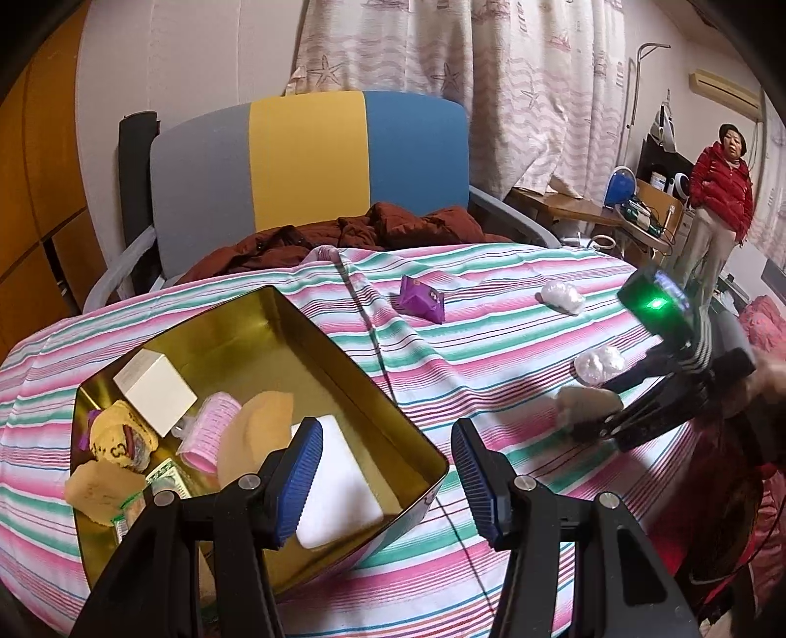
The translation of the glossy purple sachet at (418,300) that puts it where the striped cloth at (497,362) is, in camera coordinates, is 8.6 centimetres right, 7.4 centimetres down and 3.8 centimetres back.
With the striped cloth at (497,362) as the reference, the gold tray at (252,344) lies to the left in the picture.
